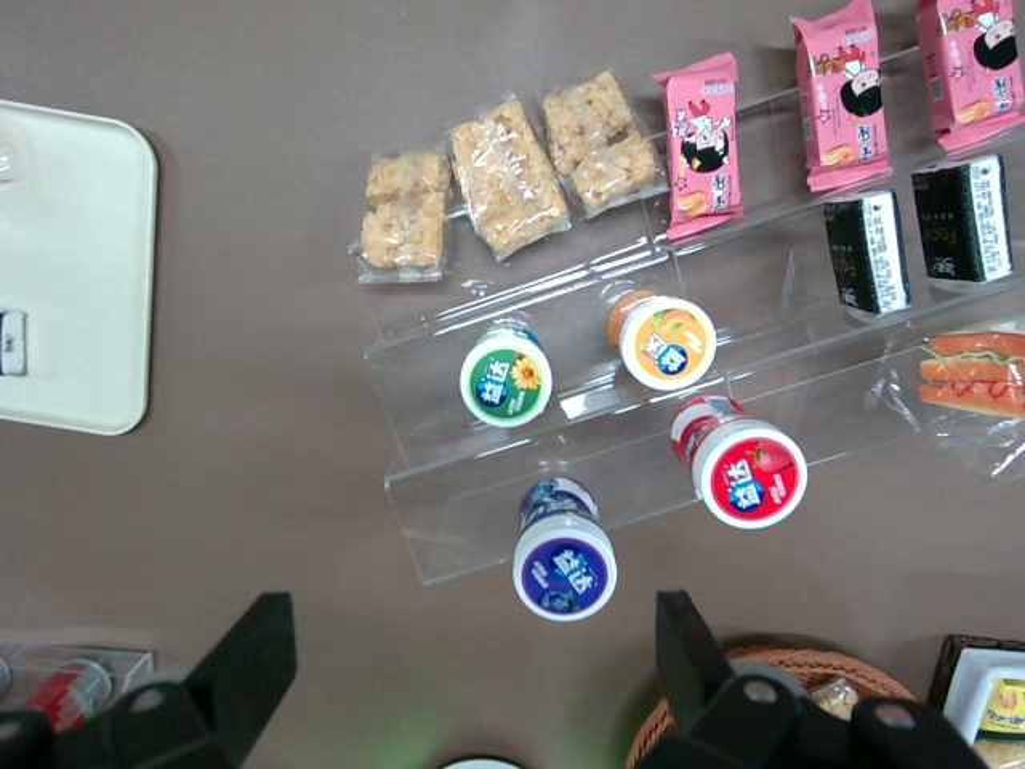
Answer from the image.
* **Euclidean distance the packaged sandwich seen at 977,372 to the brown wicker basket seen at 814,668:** 327 mm.
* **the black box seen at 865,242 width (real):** 44 mm.
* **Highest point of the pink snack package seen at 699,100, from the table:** 69 mm.
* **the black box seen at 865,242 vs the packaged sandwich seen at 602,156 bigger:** The packaged sandwich.
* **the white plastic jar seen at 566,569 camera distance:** 323 mm.
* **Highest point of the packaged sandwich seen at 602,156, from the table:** 61 mm.
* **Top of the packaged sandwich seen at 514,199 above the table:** 57 mm.
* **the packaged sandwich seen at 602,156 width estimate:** 71 mm.
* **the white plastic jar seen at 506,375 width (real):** 54 mm.
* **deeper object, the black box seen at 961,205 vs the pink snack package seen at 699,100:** The pink snack package.
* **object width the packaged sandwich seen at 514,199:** 69 mm.
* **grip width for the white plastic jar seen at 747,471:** 50 mm.
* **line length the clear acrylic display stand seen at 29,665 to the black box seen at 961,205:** 863 mm.
